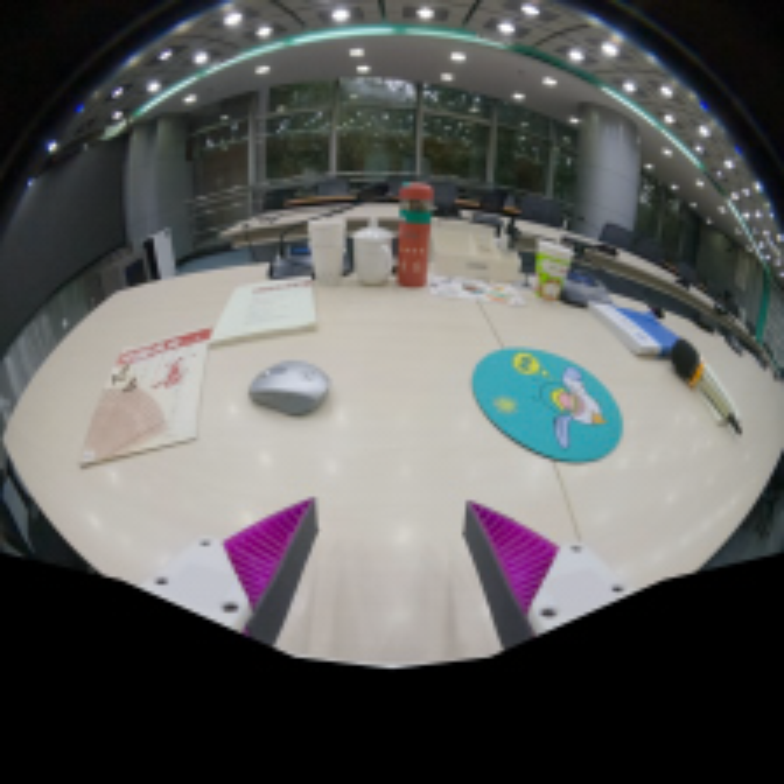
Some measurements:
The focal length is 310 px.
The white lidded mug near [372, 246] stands 12.2 cm high.
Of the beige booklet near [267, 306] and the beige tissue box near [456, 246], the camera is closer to the beige booklet.
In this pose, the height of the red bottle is 20.2 cm.
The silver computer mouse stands 3.5 cm high.
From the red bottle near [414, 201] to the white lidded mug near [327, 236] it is 18.6 cm.
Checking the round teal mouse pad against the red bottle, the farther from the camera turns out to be the red bottle.
